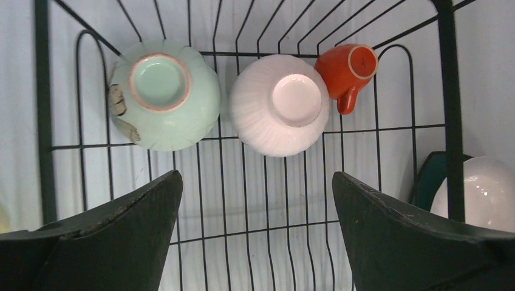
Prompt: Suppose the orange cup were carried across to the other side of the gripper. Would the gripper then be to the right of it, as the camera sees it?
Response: Yes.

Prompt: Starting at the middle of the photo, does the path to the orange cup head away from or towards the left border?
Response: Away from.

